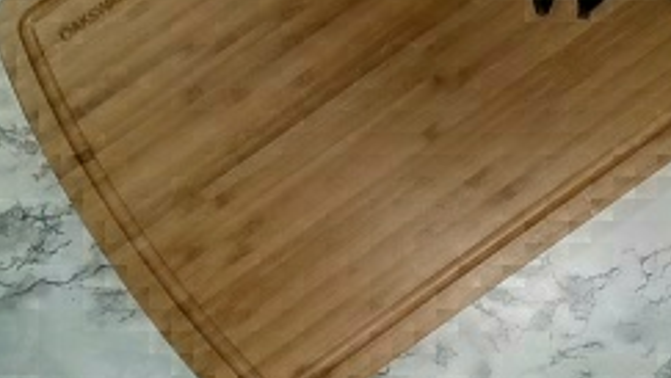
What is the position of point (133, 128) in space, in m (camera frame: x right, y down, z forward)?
(-0.113, -0.035, 0.493)

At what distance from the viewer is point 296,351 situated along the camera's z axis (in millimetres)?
467

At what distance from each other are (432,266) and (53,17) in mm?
266

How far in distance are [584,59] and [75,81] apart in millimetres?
289

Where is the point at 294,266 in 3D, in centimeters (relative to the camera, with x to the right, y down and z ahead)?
(-2.2, 4.2, 46.9)

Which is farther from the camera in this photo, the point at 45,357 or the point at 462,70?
the point at 45,357

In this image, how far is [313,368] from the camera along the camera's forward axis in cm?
46.6

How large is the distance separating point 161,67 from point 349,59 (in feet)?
0.355

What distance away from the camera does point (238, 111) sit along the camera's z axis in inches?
18.92

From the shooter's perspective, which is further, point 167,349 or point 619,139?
point 167,349

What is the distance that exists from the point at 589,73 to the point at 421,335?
0.169 meters

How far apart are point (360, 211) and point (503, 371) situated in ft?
0.387

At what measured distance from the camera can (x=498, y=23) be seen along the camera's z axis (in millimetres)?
461

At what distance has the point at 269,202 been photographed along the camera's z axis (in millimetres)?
473

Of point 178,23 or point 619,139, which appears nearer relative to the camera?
point 619,139

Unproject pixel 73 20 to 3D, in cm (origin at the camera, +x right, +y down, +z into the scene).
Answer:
(-15.3, -9.9, 51.2)

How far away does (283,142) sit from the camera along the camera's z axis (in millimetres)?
474

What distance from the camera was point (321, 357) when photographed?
46.5 centimetres

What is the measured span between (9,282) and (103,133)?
0.104m

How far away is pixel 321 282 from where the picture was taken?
46.7cm

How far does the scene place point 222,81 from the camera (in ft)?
1.590
